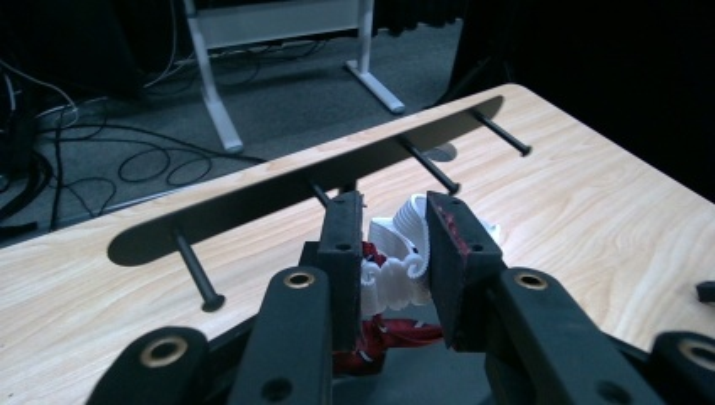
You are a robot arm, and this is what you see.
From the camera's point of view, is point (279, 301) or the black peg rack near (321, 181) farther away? the black peg rack near (321, 181)
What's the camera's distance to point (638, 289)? 14.7 inches
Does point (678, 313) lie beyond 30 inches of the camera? no
